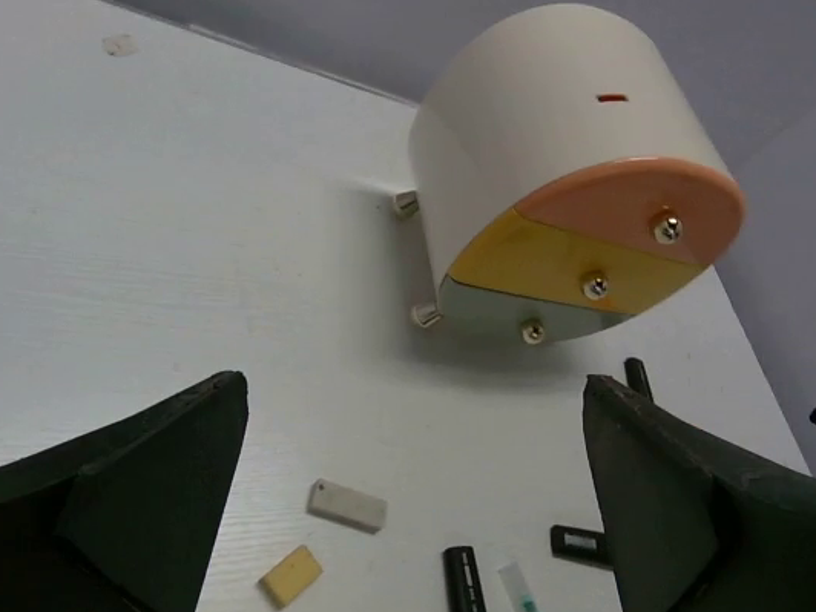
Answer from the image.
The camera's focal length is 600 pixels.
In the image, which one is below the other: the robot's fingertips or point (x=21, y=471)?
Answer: Point (x=21, y=471)
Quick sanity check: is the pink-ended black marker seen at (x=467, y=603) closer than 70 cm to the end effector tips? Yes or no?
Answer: Yes
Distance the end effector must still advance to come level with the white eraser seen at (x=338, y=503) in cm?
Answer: 8.1 cm
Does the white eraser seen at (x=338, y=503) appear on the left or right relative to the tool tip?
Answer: Left
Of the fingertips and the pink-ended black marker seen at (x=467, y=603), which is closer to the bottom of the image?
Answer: The pink-ended black marker seen at (x=467, y=603)
